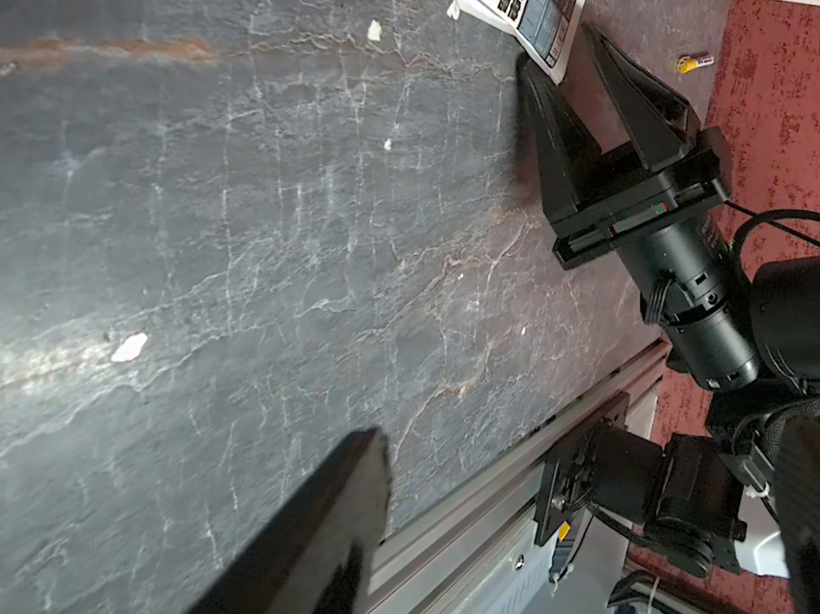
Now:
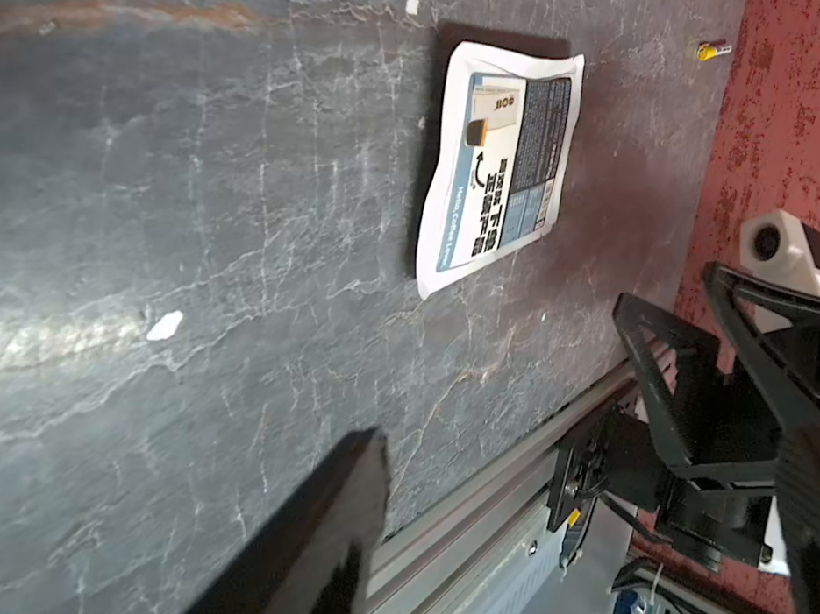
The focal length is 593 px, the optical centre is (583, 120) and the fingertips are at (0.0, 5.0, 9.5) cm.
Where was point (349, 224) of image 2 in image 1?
[315, 245]
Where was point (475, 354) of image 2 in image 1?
[452, 369]
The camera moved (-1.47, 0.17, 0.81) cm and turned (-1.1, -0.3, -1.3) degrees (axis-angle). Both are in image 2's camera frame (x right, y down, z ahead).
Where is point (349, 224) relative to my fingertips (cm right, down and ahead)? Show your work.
In image 1: (315, 245)
Lens distortion: small
With the camera's turn undone = (315, 245) rotated by (1.1, 0.3, 1.3) degrees = (317, 227)
Parallax in x = 317 - 349 = -32 px
Pixels from centre = 317 - 583 = -266 px
Depth = (focal length × move right - pixels from centre × move ahead) / parallax = (593 × (-1.47) - (-266) × 0.81) / (-32) = (-871.71 - (-215.46)) / (-32) = -656.25 / (-32) = 20.5 cm
Right of the camera ≈ -8.1 cm
Down from the camera ≈ 3.4 cm
Offset = (right, down, depth) - fingertips = (-8.1, 3.4, 20.5) - (0.0, 5.0, 9.5) = (-8.1, -1.6, 11.0) cm
Between the fingers? no
